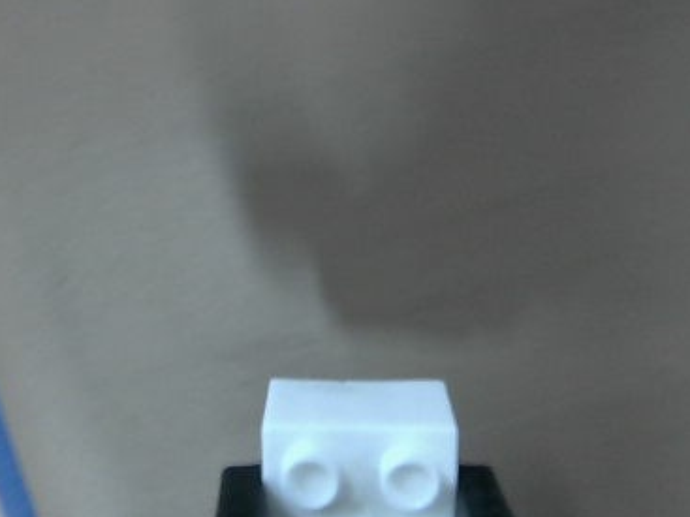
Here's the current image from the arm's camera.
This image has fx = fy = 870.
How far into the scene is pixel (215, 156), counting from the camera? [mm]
224 millimeters.
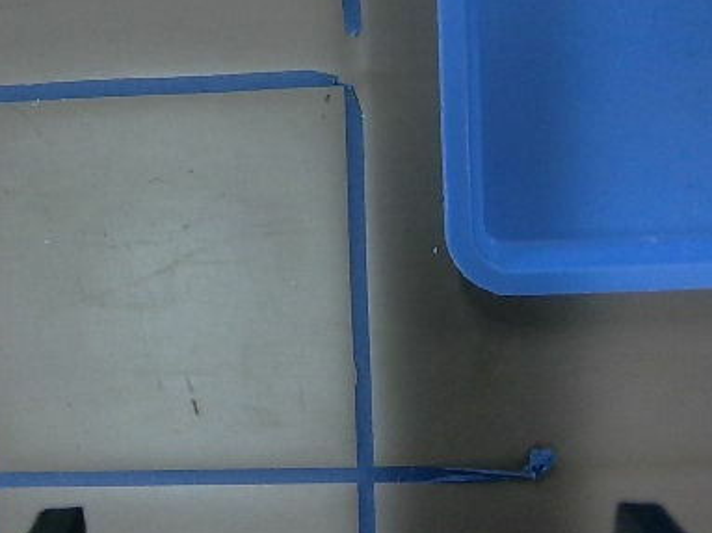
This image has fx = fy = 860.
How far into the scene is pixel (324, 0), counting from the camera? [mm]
479 millimeters.
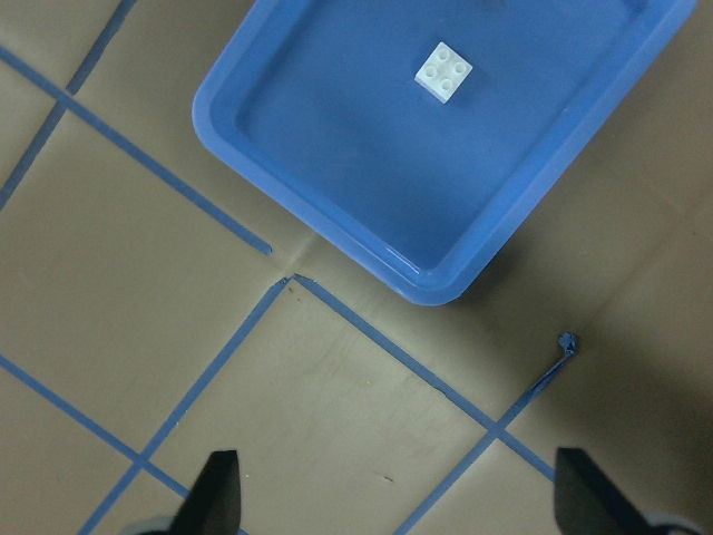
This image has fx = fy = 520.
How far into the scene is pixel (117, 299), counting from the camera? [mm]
466 millimeters.
